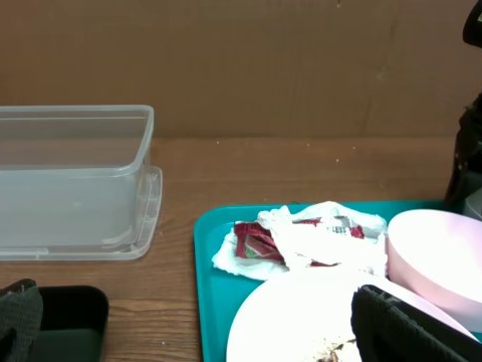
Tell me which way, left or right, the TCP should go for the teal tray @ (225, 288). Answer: I'd say right.
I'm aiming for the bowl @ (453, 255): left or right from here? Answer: Right for the bowl @ (453, 255).
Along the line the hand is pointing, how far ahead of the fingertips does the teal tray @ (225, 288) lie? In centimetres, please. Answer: Approximately 15.8 centimetres.
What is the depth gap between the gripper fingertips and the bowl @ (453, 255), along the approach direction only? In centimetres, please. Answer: Roughly 18.6 centimetres.
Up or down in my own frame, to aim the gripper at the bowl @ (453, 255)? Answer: It's down.
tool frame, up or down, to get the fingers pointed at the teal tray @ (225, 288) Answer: The gripper should go down.
